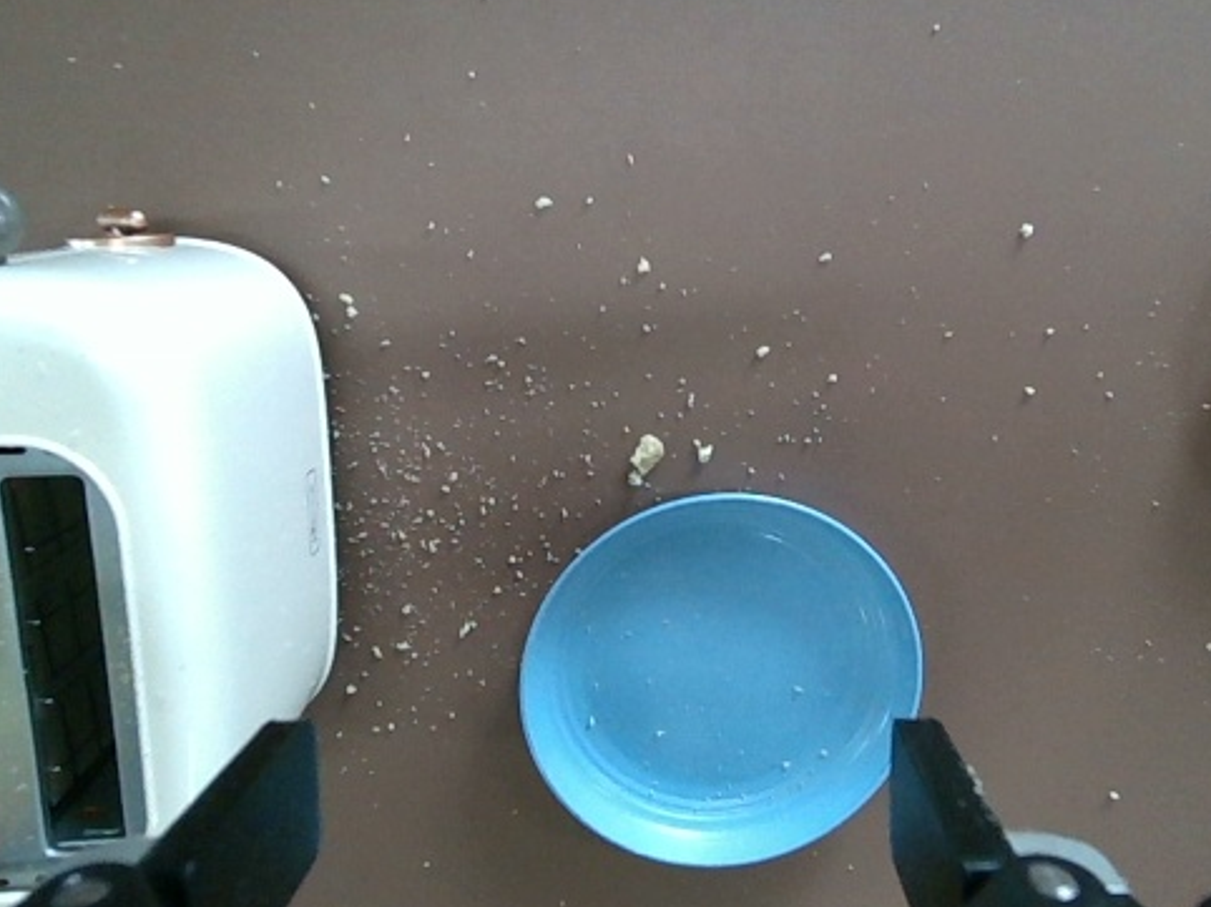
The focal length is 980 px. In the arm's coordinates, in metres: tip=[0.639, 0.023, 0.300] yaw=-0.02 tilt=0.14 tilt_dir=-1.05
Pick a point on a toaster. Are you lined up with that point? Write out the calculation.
Toaster: at (136, 438)
Spot straight below the gripper: (600, 371)
Gap right in the image ≈ -0.140 m
Gap up in the image ≈ 0.017 m (measured parallel to the ground, though from here the point appears below the landing spot)
Image right, in the arm's axes = (cos(yaw), sin(yaw)) = (cos(-0.02), sin(-0.02)) = (1.000, -0.020)
Image up, in the arm's axes = (-sin(yaw), cos(yaw)) = (0.020, 1.000)
Move = gap right × image right + gap up × image up = -0.140 × (1.000, -0.020) + 0.017 × (0.020, 1.000) = (-0.140, 0.020) m
Target = tip + move = (0.639, 0.023) + (-0.140, 0.020) = (0.499, 0.043) m
Length of the move = √((-0.140)² + 0.020²) = 0.141 m
Lined up (within 0.02 m)? 0.141 ≥ 0.02, so no
